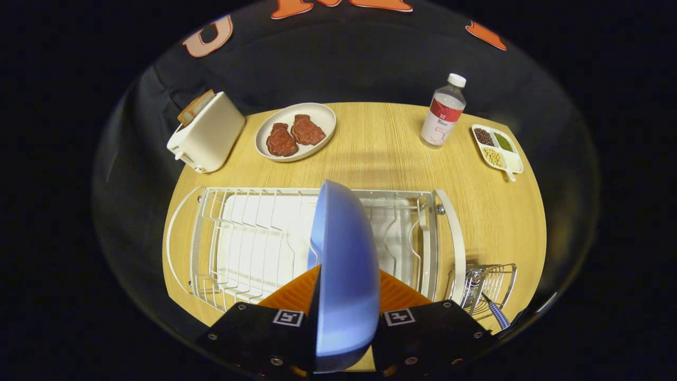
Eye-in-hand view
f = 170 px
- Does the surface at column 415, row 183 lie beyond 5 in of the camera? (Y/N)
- Y.
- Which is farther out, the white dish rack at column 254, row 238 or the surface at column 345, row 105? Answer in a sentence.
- The farther one is the surface at column 345, row 105.
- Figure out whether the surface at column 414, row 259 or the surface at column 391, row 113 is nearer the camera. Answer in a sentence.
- It looks like the surface at column 414, row 259 is nearer.
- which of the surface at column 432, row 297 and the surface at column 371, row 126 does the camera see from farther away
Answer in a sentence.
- It's the surface at column 371, row 126.
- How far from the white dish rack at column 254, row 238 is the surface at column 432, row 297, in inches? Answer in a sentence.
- My estimate is 11.5 in.
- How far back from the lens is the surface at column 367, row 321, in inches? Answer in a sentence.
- It's about 2.5 in away.
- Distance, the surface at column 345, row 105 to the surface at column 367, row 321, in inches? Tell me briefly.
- About 18.8 in apart.
